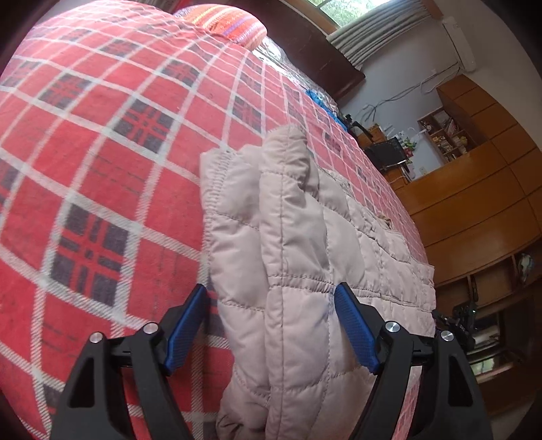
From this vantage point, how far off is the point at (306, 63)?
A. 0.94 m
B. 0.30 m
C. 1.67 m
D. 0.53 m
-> C. 1.67 m
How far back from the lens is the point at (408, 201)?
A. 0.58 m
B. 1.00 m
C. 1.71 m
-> C. 1.71 m
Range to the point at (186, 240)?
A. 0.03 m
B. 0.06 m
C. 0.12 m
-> C. 0.12 m
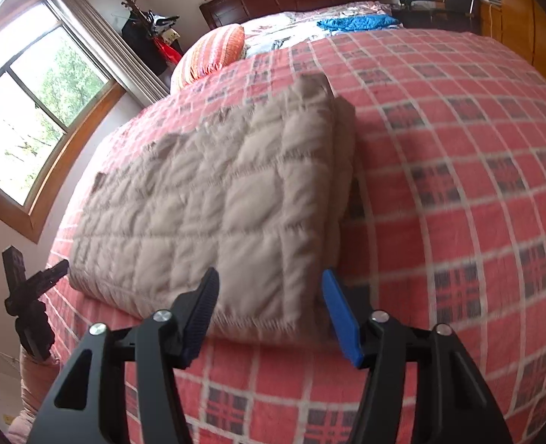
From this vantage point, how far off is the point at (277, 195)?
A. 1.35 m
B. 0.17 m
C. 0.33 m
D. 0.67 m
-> B. 0.17 m
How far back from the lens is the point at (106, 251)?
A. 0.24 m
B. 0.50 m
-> A. 0.24 m
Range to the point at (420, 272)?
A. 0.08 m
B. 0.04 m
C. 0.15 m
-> C. 0.15 m
